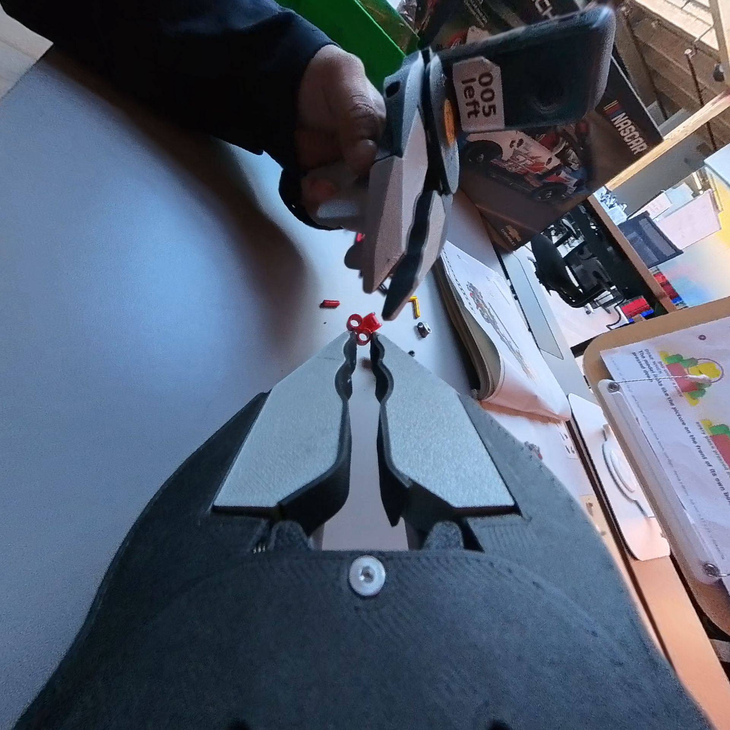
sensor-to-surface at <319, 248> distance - 272 millimetres
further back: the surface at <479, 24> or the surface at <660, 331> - the surface at <479, 24>
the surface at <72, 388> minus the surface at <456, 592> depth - 82 millimetres
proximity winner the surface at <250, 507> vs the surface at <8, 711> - the surface at <250, 507>
